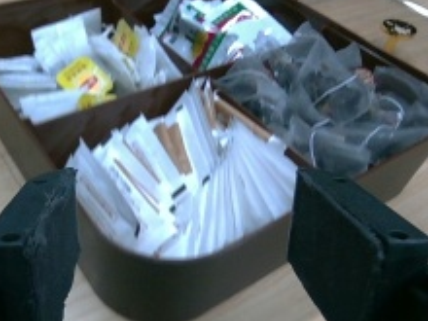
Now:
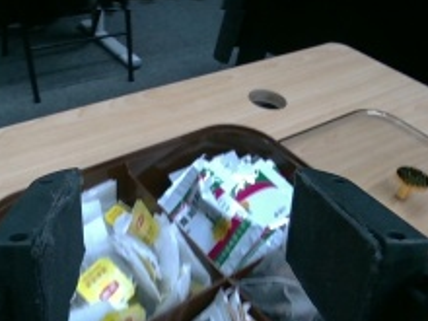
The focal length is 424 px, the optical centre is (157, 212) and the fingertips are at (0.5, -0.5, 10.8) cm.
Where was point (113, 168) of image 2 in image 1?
out of view
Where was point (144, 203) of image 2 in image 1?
[126, 21]
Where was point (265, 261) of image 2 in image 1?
[239, 62]
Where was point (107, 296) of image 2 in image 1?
[87, 88]
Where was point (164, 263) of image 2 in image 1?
[142, 68]
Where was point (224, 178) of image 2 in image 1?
[207, 11]
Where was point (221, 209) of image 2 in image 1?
[200, 25]
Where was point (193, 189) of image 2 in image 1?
[175, 15]
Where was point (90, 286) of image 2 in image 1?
[70, 80]
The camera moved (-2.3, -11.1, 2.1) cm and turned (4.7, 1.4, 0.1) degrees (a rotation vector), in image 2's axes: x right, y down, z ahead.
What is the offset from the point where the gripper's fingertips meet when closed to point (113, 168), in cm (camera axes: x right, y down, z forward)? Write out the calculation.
Match in image 1: out of view, so can't triangulate
Estimated depth ≈ 33.0 cm
Right of the camera = (x − centre x) × depth / focal length = (113 − 157) × 33.0 / 424 = -3.4 cm
Down from the camera = (y − centre y) × depth / focal length = (168 − 212) × 33.0 / 424 = -3.4 cm
Offset = (right, down, depth) − fingertips = (-3.4, -3.4, 33.0) − (0.5, -0.5, 10.8) = (-3.9, -2.9, 22.2) cm
Between the fingers? no
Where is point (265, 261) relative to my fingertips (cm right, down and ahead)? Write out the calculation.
Match in image 1: (239, 62)
Lens distortion: small
Without the rotation = (239, 62) rotated by (-4.7, -1.4, -0.1) degrees = (226, 101)
Parallax in y = 101 − 261 = -160 px
Pixels from centre = 101 − 212 = -111 px
Depth = (focal length × move down − pixels from centre × move ahead) / parallax = (424 × (-11.1) − (-111) × 2.1) / (-160) = (-4706.4 − (-233.1)) / (-160) = -4473.3 / (-160) = 28.0 cm
Right of the camera = (x − centre x) × depth / focal length = (265 − 157) × 28.0 / 424 = 7.1 cm
Down from the camera = (y − centre y) × depth / focal length = (261 − 212) × 28.0 / 424 = 3.2 cm
Offset = (right, down, depth) − fingertips = (7.1, 3.2, 28.0) − (0.5, -0.5, 10.8) = (6.6, 3.7, 17.2) cm
Between the fingers? no
